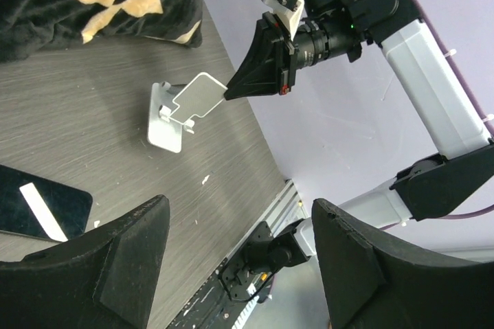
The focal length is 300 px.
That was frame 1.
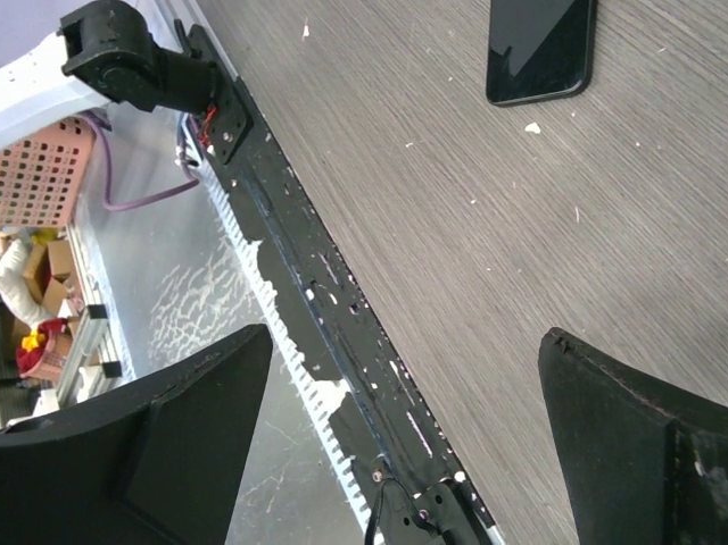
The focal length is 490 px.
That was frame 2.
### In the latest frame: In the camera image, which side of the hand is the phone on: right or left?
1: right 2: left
1: right

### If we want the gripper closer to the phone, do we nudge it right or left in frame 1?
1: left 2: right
1: left

